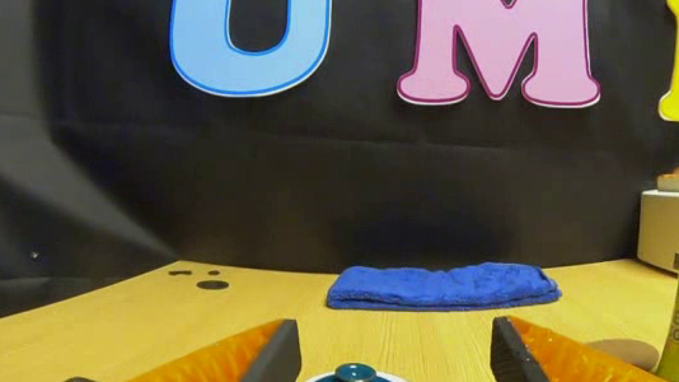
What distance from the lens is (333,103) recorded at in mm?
721

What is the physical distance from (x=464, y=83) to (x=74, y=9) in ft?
2.898

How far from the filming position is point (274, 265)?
31.95 inches

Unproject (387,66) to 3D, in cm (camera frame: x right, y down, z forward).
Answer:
(8.1, -24.9, 70.0)

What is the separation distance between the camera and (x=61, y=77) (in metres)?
0.734

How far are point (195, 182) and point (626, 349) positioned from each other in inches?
30.04

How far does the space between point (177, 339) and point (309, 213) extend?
392 mm

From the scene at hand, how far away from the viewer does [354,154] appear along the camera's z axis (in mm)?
739

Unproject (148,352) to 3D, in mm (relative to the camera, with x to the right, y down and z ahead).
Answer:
(-220, 209, 393)

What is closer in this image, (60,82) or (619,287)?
(619,287)

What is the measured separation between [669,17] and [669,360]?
0.821 metres

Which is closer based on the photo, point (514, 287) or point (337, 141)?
point (514, 287)

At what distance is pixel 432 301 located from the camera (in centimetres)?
58.6

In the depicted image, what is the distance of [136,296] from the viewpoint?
59.6 centimetres

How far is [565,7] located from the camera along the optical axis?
638mm

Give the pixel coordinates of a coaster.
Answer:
(622, 353)

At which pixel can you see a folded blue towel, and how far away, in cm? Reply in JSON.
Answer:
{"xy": [443, 285], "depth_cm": 65.4}

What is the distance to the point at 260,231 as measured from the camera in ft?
2.604

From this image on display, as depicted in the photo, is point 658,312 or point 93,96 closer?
point 658,312
